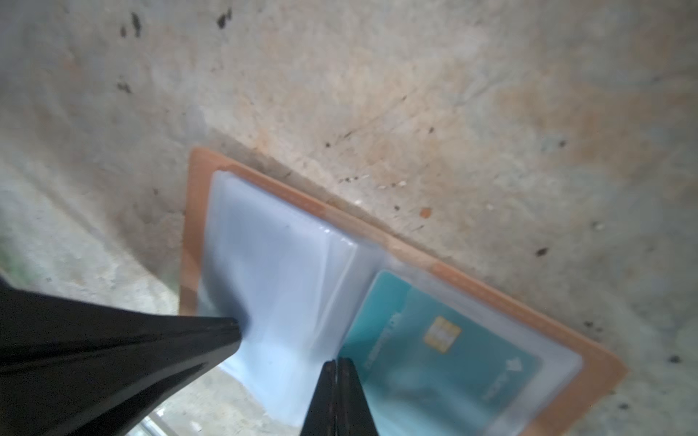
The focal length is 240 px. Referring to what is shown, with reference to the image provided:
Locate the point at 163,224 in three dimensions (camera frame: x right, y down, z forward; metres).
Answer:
(-0.092, -0.006, 0.130)

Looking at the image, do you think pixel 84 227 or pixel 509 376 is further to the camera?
pixel 84 227

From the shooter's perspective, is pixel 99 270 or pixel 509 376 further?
pixel 99 270

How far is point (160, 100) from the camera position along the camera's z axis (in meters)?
0.111

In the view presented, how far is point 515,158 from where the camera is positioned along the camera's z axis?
0.237 feet

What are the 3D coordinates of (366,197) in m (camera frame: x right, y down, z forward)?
(0.011, -0.013, 0.090)

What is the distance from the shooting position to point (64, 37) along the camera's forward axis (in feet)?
0.401

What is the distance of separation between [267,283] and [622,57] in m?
0.128

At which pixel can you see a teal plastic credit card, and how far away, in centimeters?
(434, 359), 8.8 centimeters

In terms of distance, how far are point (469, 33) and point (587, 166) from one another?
0.048 meters

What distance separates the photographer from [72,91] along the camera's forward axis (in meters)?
0.129

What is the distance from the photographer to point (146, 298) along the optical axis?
0.492 ft

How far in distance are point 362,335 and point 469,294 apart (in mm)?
41

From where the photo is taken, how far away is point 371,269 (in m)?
0.091

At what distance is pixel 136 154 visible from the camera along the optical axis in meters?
0.124

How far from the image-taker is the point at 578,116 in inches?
2.59

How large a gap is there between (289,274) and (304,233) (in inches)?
0.73

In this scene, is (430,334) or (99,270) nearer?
(430,334)
